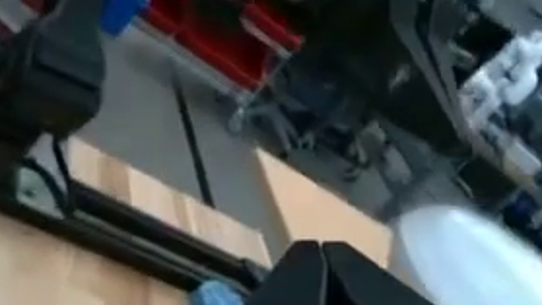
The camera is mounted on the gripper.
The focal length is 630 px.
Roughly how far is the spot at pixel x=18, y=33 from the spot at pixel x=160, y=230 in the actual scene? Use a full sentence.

distance from the spot at pixel x=18, y=33 to the spot at pixel x=160, y=230 is roughly 10.3 in

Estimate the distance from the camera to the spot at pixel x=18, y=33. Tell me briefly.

The depth of the spot at pixel x=18, y=33 is 19.1 in.

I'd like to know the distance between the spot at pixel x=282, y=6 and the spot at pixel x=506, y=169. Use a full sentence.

A string stretched from the spot at pixel x=282, y=6 to the spot at pixel x=506, y=169 would measure 135.3 in.

